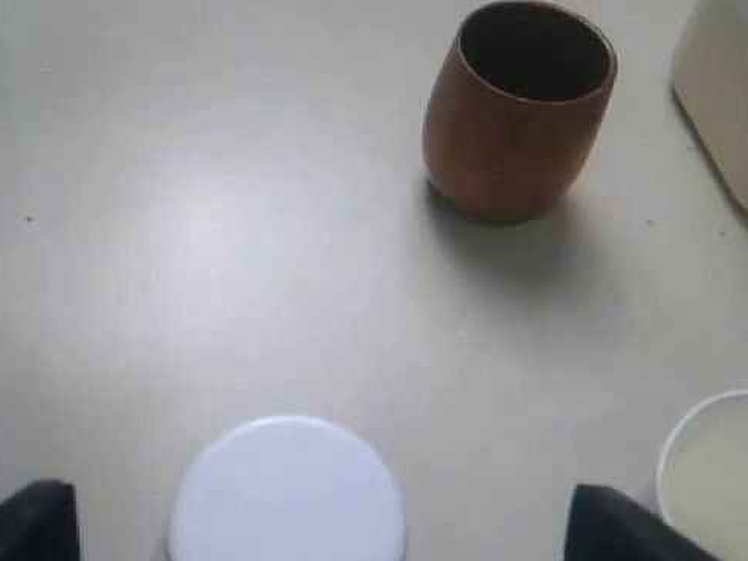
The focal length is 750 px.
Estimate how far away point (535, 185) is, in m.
0.32
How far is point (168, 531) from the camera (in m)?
0.12
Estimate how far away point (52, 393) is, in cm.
29.7
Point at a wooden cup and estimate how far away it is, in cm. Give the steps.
Position in the image: (524, 84)
Endpoints: (436, 80), (593, 139)
Apparent size = √((593 − 436)² + (139 − 80)²) = 168 px
Real size ≈ 7.0 cm
Depth = focal length × real size ÷ apparent size = 750 × 7.0 ÷ 168 = 31.2 cm
